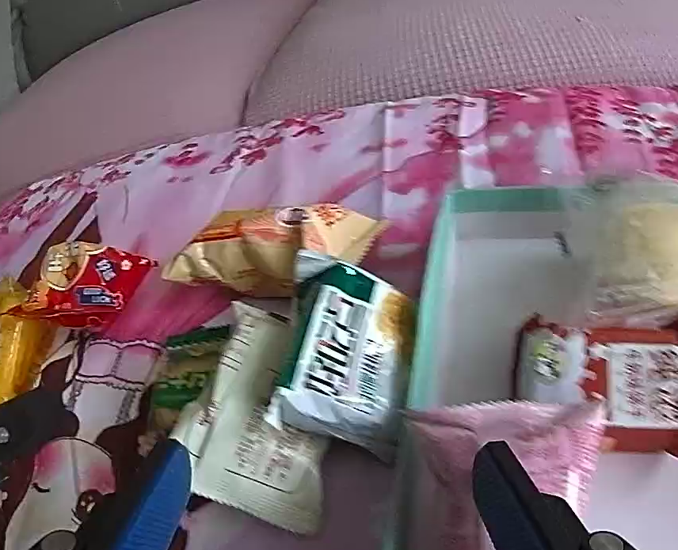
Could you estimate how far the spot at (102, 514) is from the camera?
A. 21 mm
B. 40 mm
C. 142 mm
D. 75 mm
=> D
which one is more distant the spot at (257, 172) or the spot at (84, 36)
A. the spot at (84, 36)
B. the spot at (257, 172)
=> A
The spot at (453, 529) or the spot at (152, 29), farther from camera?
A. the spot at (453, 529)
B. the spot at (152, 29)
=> B
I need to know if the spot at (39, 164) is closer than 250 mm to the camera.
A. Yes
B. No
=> B
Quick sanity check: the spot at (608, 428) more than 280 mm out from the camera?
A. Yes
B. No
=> B
